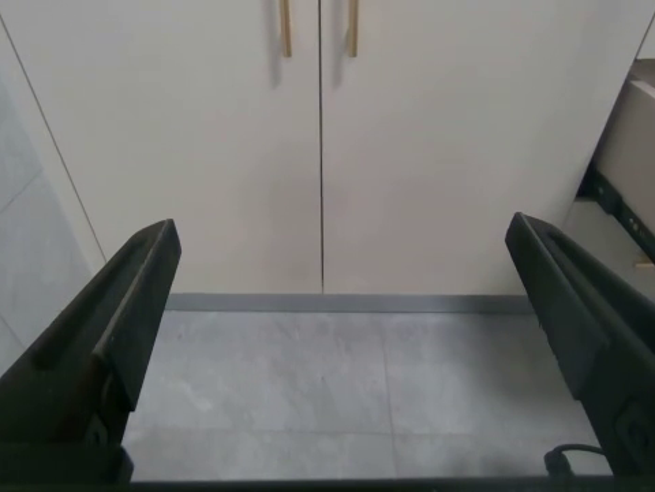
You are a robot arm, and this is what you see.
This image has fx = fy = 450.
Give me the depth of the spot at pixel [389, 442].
0.770 m.

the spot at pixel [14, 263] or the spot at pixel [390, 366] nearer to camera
The spot at pixel [14, 263].

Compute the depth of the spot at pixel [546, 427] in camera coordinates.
0.799 m.

